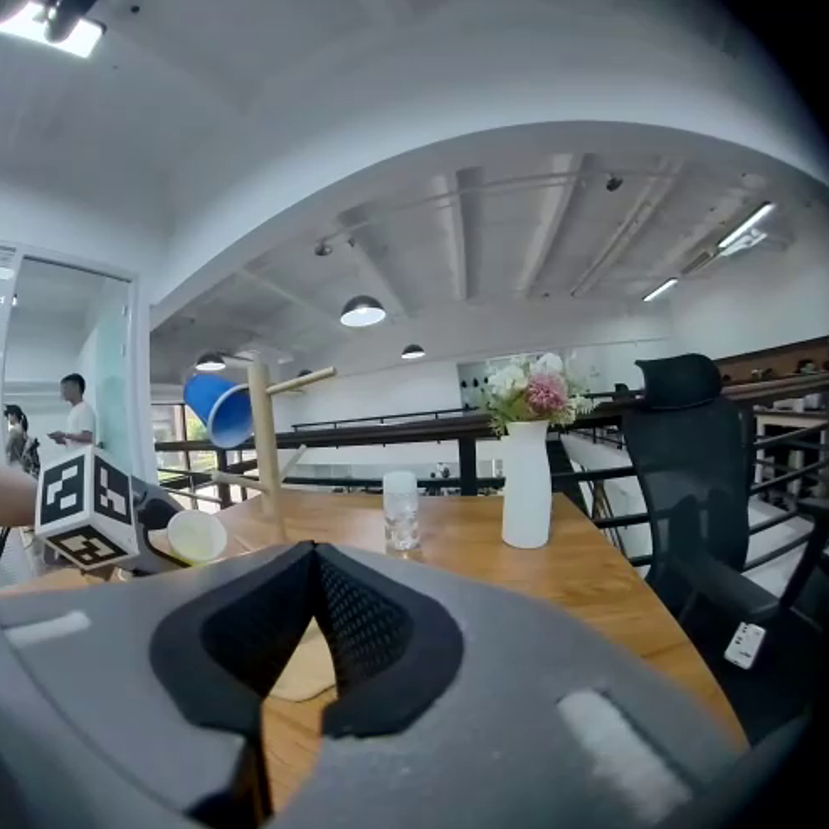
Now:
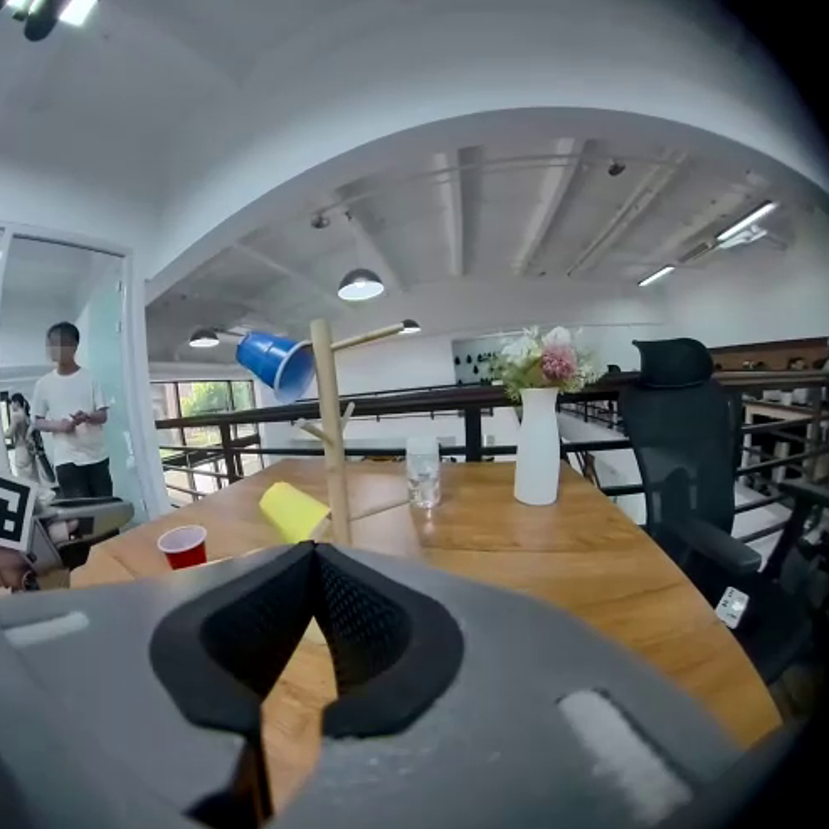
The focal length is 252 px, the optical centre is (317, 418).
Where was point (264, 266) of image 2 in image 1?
[271, 293]
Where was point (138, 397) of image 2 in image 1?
[139, 420]
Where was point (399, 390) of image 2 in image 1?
[405, 415]
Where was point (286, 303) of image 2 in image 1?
[292, 329]
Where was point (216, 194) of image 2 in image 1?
[217, 223]
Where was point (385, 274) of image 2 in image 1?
[389, 300]
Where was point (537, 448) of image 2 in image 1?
[525, 484]
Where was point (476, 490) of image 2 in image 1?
[463, 529]
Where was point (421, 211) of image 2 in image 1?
[422, 236]
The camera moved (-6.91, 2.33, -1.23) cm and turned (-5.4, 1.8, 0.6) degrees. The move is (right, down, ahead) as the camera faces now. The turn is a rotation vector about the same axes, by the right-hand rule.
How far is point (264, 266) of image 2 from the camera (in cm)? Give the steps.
In image 1: (271, 293)
Lens distortion: too large to triangulate
Depth by eye ≈ 391.9 cm
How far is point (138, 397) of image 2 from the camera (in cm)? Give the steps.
In image 1: (139, 420)
Lens distortion: too large to triangulate
Depth by eye ≈ 160.4 cm
